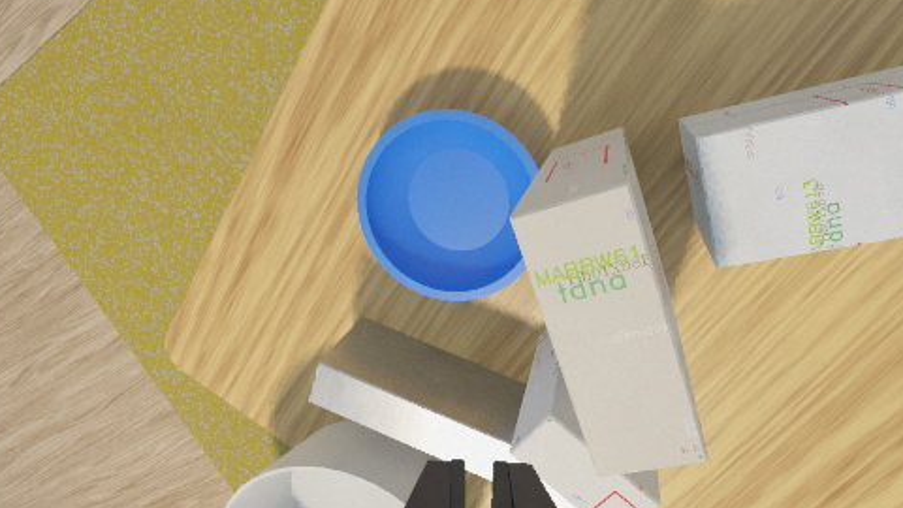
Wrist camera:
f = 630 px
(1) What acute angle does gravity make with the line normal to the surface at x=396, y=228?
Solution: 43 degrees
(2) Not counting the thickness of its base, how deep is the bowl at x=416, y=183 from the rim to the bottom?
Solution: 2 centimetres
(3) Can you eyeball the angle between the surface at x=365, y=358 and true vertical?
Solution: 0 degrees
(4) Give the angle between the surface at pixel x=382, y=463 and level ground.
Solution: 79 degrees
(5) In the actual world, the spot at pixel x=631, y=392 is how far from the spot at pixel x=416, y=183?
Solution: 16 centimetres
